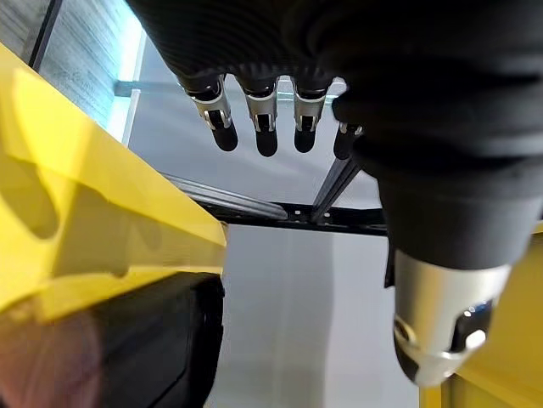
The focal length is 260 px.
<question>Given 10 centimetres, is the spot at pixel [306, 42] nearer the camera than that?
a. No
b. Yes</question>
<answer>b. Yes</answer>
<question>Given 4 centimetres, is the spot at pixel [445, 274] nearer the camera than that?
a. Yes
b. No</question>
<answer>b. No</answer>
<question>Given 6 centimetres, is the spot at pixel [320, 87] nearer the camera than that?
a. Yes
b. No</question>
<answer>b. No</answer>
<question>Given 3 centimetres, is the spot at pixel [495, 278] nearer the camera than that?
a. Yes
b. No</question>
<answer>b. No</answer>
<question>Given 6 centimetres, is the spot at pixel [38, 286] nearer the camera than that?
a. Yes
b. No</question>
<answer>b. No</answer>
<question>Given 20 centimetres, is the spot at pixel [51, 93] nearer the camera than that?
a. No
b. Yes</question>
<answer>b. Yes</answer>
